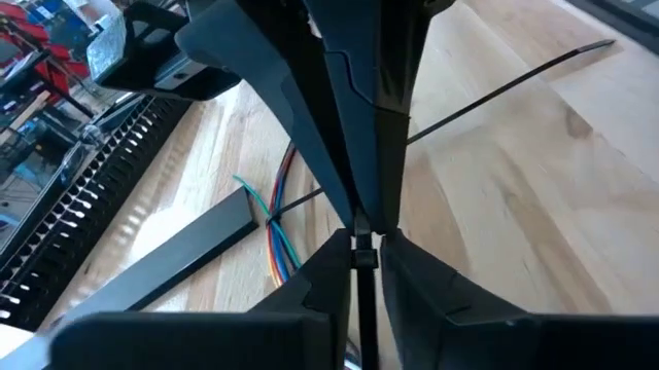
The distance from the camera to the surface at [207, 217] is 303mm.
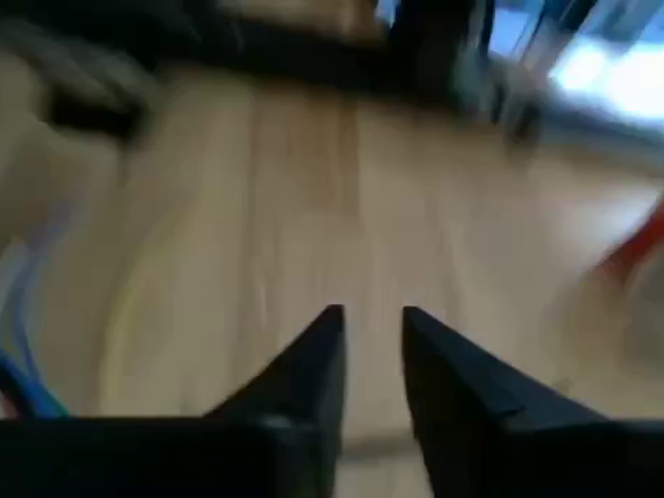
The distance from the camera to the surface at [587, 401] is 199mm.
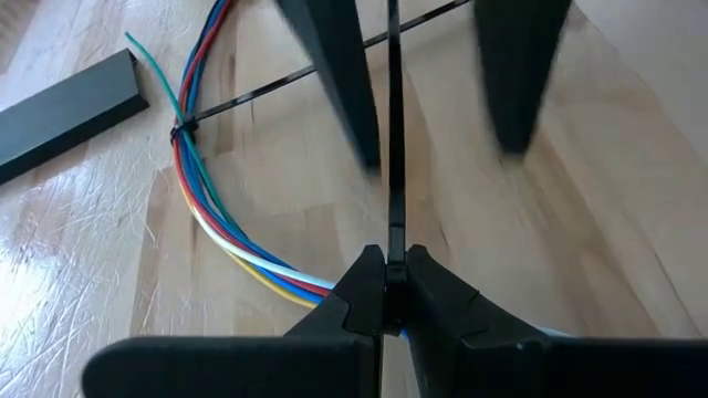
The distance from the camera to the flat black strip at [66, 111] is 204mm.
